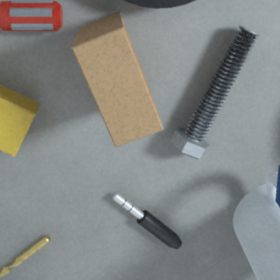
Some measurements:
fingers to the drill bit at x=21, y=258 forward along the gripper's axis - 16 cm
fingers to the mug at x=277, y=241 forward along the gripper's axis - 11 cm
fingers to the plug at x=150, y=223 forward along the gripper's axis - 16 cm
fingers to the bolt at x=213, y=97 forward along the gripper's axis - 15 cm
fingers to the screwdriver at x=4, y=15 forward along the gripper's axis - 15 cm
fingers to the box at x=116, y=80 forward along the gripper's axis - 10 cm
